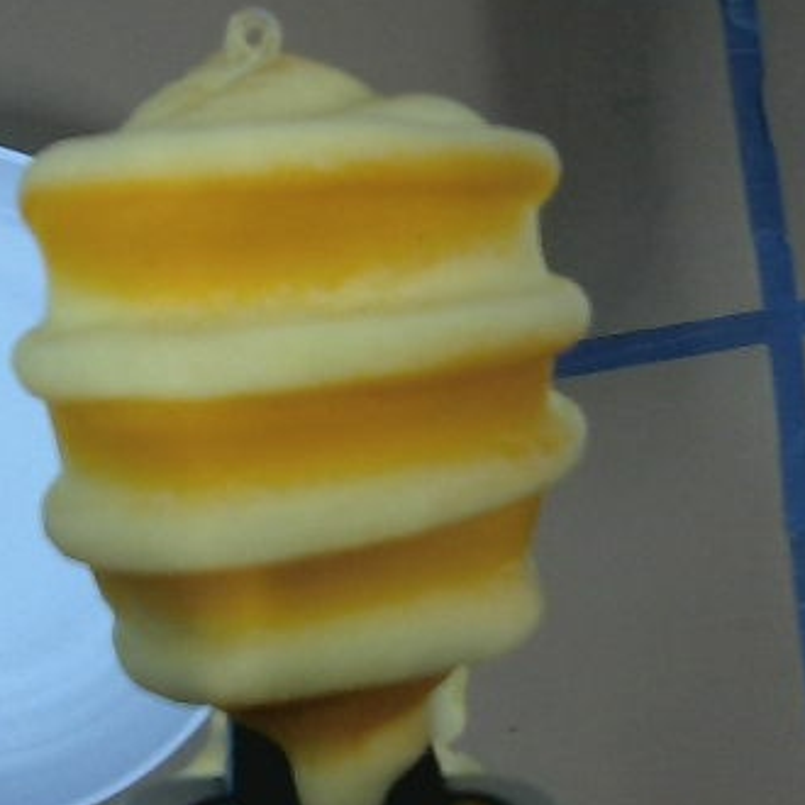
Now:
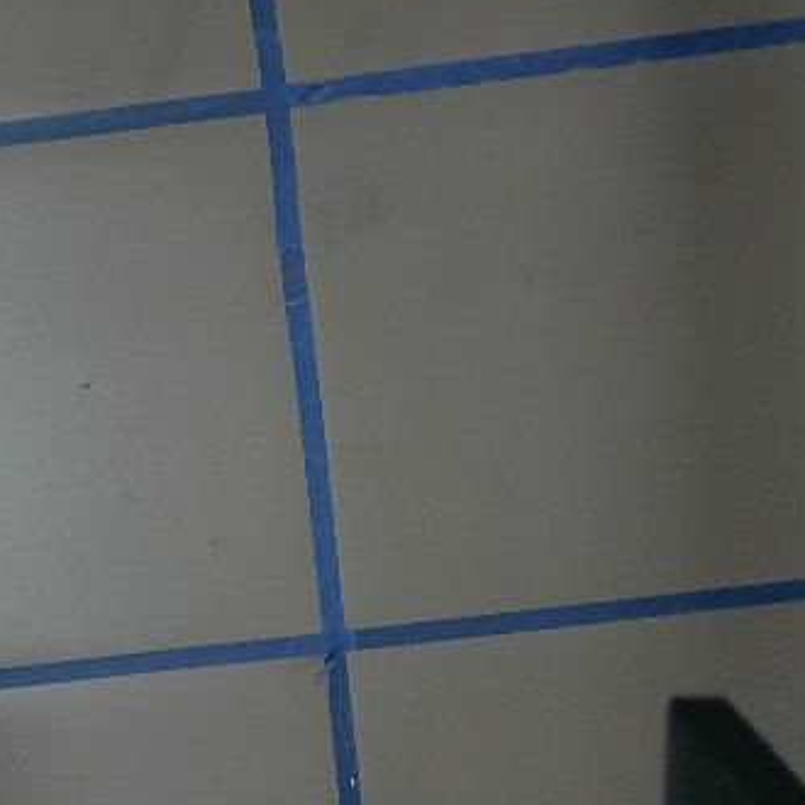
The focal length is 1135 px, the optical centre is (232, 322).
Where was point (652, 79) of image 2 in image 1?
out of view
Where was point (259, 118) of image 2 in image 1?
[759, 350]
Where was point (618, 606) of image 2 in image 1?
out of view
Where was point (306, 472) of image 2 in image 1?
out of view
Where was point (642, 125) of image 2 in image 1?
out of view
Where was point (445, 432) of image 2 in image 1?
out of view
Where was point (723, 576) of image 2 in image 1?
out of view
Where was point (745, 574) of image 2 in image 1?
out of view
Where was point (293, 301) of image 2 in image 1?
out of view
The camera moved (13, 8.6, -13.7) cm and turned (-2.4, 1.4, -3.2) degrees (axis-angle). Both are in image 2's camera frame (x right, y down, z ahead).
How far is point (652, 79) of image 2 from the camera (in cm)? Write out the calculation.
In image 1: out of view, so can't triangulate
Depth by eye ≈ 45.9 cm
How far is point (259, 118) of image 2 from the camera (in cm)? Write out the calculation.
In image 1: (759, 350)
Lens distortion: small
With the camera's turn undone = (759, 350) rotated by (2.4, -1.4, 3.2) degrees = (724, 331)
Shift in x = 724 - 259 = 465 px
Pixels from centre = 724 - 232 = 492 px
Depth = (focal length * move right - pixels from centre * move ahead) / shift = (1135 * 13 - 492 * (-13.7)) / 465 = (14755 - (-6740.4)) / 465 = 21495.4 / 465 = 46.2 cm
